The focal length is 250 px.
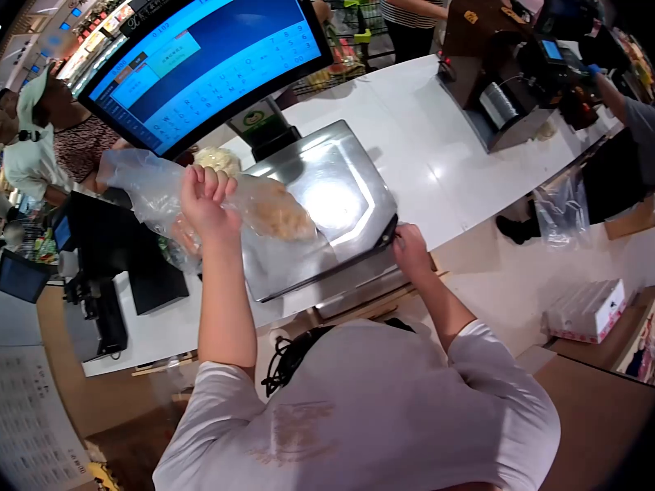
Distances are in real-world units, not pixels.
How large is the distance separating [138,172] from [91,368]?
1321 mm

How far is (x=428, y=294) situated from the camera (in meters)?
0.47

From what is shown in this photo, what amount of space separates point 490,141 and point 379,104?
363 millimetres

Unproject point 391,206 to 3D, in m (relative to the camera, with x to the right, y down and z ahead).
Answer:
(0.132, -0.078, 0.502)

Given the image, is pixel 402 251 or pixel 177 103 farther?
pixel 402 251

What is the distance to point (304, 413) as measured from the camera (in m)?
0.24

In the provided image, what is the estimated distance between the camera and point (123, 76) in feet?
0.70

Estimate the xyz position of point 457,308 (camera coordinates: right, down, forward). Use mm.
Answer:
(257, 124, 439)

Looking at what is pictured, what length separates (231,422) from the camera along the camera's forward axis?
0.721 ft

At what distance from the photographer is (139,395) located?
804 millimetres

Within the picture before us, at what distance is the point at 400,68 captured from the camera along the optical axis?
69.2cm

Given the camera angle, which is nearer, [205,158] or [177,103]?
[177,103]

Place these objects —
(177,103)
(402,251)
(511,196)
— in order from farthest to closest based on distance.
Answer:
(511,196) > (402,251) > (177,103)

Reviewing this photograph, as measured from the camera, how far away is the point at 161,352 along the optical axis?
74.8 cm

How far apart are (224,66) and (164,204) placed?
0.23 meters

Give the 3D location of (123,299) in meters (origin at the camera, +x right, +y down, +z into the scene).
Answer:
(-0.812, 0.228, 0.752)

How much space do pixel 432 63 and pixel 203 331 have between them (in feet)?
3.39

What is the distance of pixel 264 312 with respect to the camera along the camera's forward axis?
0.66m

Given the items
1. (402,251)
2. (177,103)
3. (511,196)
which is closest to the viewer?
(177,103)

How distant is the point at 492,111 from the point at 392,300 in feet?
2.07

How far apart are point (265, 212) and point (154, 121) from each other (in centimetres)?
26.4

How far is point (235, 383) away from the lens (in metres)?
0.30
